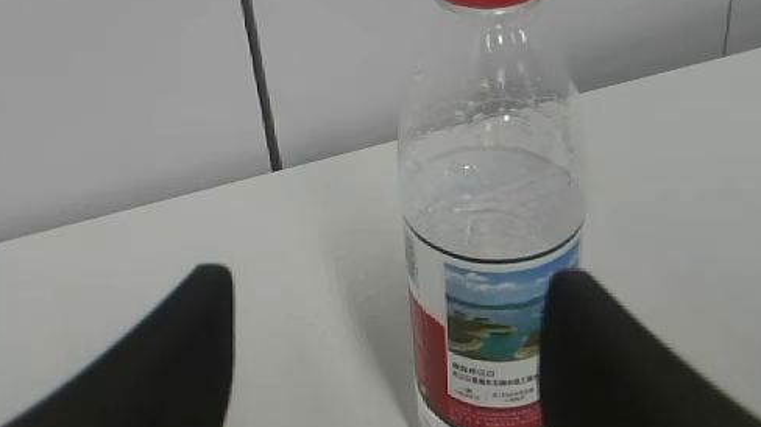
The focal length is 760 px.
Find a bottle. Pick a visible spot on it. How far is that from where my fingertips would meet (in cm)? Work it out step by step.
Where the fingertips would meet: at (395, 302), depth ~ 12.0 cm
Bottle: at (493, 200), depth ~ 24.4 cm
Ahead = object depth - fingertip depth = 24.4 - 12.0 = 12.4 cm
Right of the fingertips ~ 3.4 cm
Down from the fingertips ~ 0.0 cm
Distance = sqrt(ahead**2 + right**2 + down**2) = sqrt(12.4**2 + 3.4**2 + 0.0**2) = 12.9 cm
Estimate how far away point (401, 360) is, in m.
0.37
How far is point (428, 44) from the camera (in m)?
0.55
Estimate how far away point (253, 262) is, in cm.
44.7
